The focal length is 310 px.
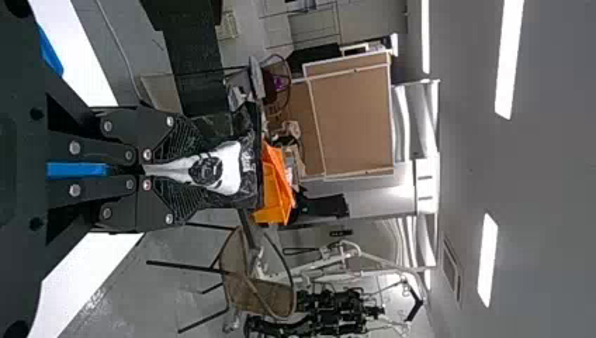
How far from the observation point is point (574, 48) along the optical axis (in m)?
1.93

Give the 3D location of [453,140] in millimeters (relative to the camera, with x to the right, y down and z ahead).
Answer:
(1989, -364, 4001)

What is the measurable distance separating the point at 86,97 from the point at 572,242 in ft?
9.45

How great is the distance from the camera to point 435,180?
450.7 cm

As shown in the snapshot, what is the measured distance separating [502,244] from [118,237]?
3542mm

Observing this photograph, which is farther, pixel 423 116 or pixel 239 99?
pixel 423 116

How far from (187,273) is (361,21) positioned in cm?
458.8

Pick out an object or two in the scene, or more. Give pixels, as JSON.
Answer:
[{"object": "packet", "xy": [248, 151]}]

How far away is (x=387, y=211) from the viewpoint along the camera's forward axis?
16.507 feet

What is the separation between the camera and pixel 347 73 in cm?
324.6

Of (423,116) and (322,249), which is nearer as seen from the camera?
(322,249)

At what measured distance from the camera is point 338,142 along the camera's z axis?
3.57 meters

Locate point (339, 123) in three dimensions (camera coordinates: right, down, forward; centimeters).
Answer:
(42.2, -50.4, 346.3)

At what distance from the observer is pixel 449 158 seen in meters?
4.20

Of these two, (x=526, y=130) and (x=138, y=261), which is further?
(x=526, y=130)

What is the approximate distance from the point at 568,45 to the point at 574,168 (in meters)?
0.81

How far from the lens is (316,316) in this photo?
2.93 metres

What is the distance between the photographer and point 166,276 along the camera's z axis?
1965 millimetres
